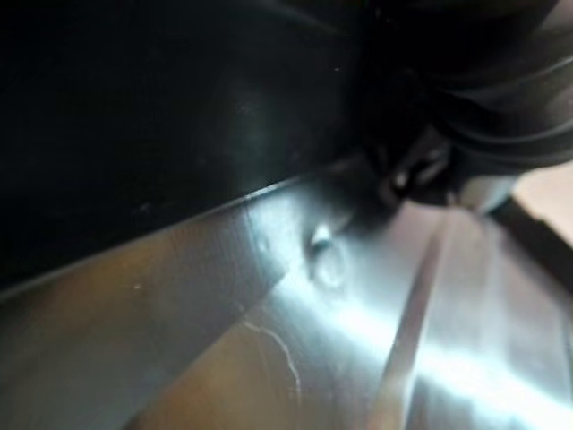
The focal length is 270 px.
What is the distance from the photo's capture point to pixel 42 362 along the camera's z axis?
0.081 m

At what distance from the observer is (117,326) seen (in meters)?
0.072

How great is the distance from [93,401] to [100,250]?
0.068 m

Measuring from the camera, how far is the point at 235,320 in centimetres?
8.9

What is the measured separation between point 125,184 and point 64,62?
0.044 m

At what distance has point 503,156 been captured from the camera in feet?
0.404

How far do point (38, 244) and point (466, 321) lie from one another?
16.7 cm

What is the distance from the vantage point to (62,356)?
0.079 meters

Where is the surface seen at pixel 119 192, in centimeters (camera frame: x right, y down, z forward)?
(-5.9, -1.0, 9.0)

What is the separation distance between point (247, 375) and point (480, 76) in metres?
0.135

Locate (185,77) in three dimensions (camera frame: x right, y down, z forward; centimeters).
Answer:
(-3.2, -4.2, 7.8)

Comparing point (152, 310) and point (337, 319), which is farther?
point (337, 319)

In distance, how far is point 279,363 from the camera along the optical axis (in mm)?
84

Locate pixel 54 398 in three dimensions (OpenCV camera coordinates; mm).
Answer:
(-95, 69, 104)

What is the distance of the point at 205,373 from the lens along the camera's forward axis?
7.5cm

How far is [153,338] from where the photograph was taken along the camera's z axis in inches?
2.90

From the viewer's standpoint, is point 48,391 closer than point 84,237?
No

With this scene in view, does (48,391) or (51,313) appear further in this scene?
(48,391)

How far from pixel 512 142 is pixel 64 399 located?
22.0cm

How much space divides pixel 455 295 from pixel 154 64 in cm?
16.2

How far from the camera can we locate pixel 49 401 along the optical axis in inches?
4.06
